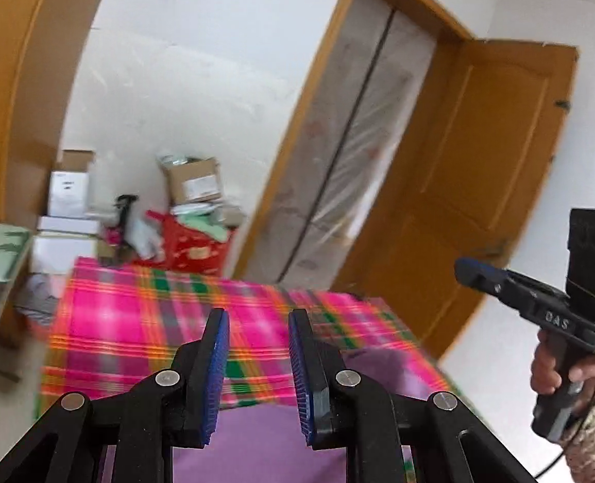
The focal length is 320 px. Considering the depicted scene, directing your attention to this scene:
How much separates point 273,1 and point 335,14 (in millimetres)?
293

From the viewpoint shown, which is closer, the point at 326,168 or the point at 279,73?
the point at 279,73

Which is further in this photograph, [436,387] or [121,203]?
[121,203]

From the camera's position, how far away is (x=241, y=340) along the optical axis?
51.2 centimetres

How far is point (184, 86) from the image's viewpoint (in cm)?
111.4

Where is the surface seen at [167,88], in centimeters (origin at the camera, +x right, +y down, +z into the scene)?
(-50.4, -60.9, 109.3)

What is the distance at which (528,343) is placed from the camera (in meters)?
1.15

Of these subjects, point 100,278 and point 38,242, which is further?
point 38,242

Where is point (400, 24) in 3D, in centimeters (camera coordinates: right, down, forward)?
(65.9, -128.7, 153.7)

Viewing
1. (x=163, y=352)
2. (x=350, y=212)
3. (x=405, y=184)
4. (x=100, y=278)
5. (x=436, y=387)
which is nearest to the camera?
(x=163, y=352)

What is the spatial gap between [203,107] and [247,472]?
125.2 centimetres

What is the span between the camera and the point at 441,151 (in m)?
1.56

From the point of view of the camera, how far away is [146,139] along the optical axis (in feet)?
3.80

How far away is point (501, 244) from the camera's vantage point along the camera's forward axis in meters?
1.16

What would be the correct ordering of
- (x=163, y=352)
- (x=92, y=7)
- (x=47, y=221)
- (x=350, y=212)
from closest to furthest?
(x=163, y=352) → (x=92, y=7) → (x=47, y=221) → (x=350, y=212)

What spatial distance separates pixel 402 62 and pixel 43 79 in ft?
6.04

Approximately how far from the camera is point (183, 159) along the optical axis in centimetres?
123.7

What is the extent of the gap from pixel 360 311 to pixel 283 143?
89.5 cm

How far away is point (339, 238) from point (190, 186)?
118.3 cm

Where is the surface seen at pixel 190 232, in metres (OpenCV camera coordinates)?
(-0.391, -0.032, 1.137)

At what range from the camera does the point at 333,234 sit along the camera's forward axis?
6.864 ft

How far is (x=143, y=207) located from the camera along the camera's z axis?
128.3 cm

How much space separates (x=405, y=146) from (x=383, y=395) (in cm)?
197.7
